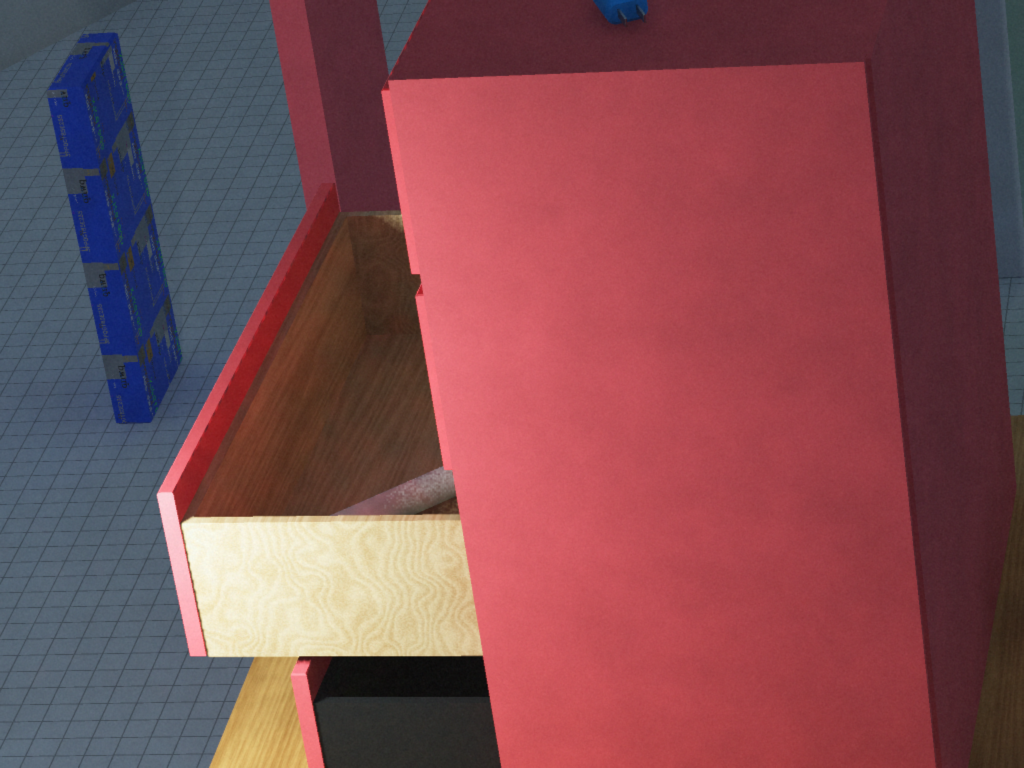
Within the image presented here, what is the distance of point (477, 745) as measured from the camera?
9.409 ft

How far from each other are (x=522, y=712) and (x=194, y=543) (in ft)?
0.86

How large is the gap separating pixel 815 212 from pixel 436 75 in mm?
262

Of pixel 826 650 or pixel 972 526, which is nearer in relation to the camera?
pixel 826 650

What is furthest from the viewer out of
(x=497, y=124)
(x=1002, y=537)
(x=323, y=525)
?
(x=1002, y=537)

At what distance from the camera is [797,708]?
277.1 cm

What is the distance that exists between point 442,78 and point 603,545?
36.4cm

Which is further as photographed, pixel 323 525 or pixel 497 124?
pixel 323 525

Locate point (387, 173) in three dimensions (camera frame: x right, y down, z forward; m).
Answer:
(-0.143, -0.242, 4.567)

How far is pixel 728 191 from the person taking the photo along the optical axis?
2.58 metres

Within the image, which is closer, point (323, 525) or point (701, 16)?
point (701, 16)

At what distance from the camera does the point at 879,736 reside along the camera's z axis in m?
2.77

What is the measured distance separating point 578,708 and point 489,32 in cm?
49.8

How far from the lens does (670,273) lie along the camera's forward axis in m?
2.62

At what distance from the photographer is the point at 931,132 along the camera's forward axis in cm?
278.9

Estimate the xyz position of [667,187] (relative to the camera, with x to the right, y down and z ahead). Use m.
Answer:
(0.101, -0.128, 2.586)

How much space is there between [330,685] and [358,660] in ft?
0.25

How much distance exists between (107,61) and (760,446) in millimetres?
2795

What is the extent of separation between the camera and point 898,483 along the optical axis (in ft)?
8.74

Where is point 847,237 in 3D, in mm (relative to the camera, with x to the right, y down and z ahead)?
(218, -95, 2578)

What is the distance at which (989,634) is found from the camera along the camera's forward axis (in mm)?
3055

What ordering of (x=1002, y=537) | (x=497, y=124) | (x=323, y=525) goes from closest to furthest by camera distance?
(x=497, y=124), (x=323, y=525), (x=1002, y=537)

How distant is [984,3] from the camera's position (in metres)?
5.30
